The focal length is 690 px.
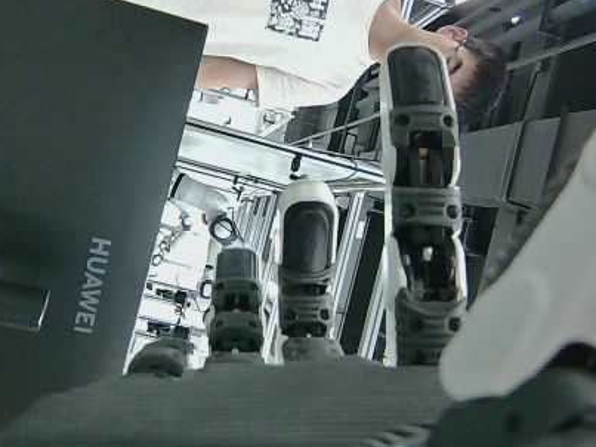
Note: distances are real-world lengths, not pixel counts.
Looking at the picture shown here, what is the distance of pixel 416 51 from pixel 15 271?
1.803ft

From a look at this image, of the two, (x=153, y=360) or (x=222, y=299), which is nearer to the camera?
(x=153, y=360)

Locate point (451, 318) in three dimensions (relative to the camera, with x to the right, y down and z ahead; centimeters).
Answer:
(3.9, 2.4, 18.1)

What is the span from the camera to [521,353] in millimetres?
87

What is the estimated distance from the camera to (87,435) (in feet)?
0.300

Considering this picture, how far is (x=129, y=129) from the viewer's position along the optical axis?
59.0 cm

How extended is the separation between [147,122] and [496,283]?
527 millimetres

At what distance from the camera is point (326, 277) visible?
8.85 inches

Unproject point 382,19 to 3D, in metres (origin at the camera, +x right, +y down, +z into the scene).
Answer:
(0.179, -0.432, 1.452)

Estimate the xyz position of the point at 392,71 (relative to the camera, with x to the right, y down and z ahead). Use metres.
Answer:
(0.026, -0.042, 0.188)

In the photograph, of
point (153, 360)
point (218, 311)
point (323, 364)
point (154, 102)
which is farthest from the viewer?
point (154, 102)

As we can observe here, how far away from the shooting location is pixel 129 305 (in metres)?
0.663

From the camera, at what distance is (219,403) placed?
0.331 feet

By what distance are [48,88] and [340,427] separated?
1.788ft

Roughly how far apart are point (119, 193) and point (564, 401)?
1.864 ft

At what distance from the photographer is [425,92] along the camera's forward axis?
18.2 cm

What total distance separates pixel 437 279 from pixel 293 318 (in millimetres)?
59

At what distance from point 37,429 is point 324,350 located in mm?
136

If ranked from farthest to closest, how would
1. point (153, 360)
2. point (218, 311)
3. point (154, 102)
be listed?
point (154, 102)
point (218, 311)
point (153, 360)

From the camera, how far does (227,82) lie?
1.521 metres

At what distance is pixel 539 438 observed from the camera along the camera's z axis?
0.253ft

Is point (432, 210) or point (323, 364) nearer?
point (323, 364)
